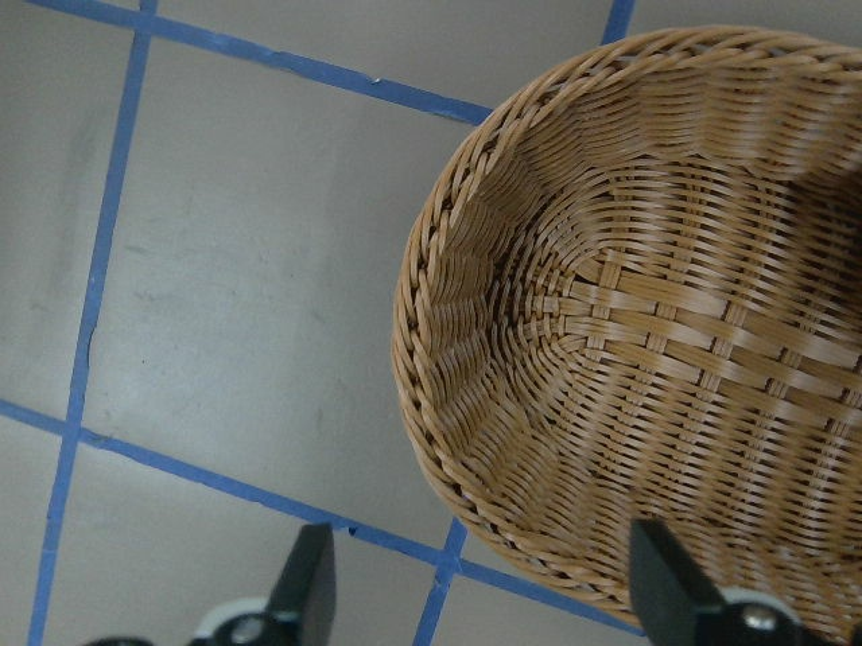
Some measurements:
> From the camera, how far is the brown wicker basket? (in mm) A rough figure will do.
~303 millimetres
